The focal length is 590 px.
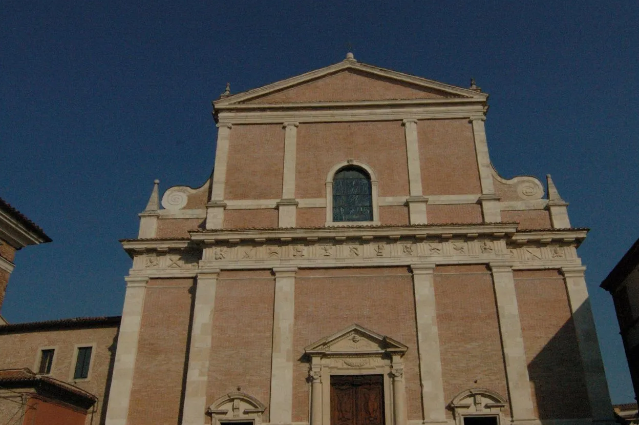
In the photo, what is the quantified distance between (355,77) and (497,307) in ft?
38.7

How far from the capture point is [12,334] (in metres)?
29.0

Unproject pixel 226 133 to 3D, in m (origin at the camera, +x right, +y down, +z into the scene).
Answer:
(-3.83, -3.29, 24.87)

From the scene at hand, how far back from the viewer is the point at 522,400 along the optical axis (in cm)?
1862

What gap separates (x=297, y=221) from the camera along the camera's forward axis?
2260cm

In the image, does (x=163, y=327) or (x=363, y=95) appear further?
(x=363, y=95)

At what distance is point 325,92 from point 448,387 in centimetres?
1340

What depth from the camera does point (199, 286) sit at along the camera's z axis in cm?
2112

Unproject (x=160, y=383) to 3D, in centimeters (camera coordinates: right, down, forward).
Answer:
(-540, 579, 2021)

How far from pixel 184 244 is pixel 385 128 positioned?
9.37 m

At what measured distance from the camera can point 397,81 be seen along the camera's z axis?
84.1 ft

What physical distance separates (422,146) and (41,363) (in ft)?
66.1

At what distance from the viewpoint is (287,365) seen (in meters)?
19.7

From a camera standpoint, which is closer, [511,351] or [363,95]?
[511,351]

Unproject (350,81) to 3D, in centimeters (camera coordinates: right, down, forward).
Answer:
(137, -570, 2588)

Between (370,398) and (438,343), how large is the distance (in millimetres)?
2935

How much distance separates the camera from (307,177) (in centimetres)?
2368

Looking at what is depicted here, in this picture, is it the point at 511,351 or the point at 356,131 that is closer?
the point at 511,351

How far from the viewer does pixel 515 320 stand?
19796 millimetres

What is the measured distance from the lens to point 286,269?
21.2 metres

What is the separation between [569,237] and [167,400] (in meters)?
15.3
